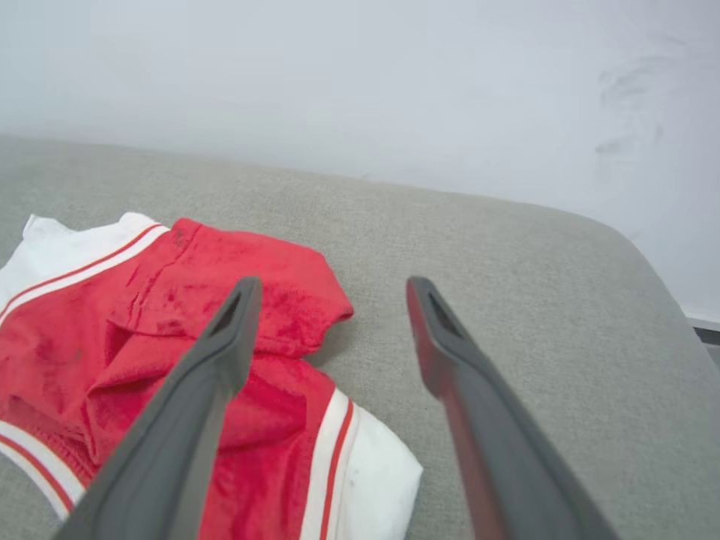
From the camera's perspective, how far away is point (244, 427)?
0.194m

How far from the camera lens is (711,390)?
28.3 cm

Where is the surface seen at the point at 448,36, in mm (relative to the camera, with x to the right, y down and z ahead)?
(115, -305, 479)

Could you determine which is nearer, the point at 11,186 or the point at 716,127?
the point at 11,186

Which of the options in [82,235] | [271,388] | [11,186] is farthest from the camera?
[11,186]

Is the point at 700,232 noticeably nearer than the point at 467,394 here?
No

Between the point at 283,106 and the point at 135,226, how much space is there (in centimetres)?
37.0

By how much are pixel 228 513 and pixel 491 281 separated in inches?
10.37

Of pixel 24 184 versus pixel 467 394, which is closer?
pixel 467 394

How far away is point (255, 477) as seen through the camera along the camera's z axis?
0.614ft

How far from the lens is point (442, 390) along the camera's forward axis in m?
0.082

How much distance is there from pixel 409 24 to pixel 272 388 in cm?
48.7

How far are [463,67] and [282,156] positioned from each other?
309mm

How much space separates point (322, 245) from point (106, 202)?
229 mm

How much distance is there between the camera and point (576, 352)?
0.947 feet

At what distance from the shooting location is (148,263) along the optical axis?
0.758ft

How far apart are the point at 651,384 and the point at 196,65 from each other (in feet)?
2.187

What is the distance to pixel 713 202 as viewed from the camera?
0.577m

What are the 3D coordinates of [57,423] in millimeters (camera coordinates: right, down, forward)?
(-170, 87, 186)

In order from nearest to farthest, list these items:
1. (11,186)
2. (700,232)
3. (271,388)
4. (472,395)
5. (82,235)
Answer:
(472,395)
(271,388)
(82,235)
(11,186)
(700,232)

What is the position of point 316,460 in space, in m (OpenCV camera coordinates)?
(-0.022, 0.096, 0.181)

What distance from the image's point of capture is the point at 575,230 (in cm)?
42.5

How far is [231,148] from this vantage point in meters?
0.621
